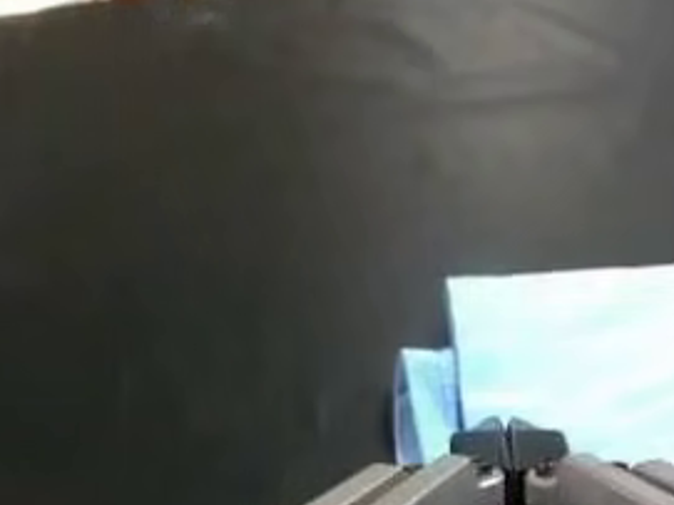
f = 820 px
- Quick one: the point at x=143, y=259 or the point at x=667, y=324, which is farther out from the camera?
[a] the point at x=143, y=259
[b] the point at x=667, y=324
- a
- What's the depth to the point at x=220, y=33?
[a] 20.1 inches
[b] 42.3 inches
- a
- Which has the larger depth value, the point at x=513, y=38 or the point at x=386, y=277?
[a] the point at x=386, y=277
[b] the point at x=513, y=38
- b
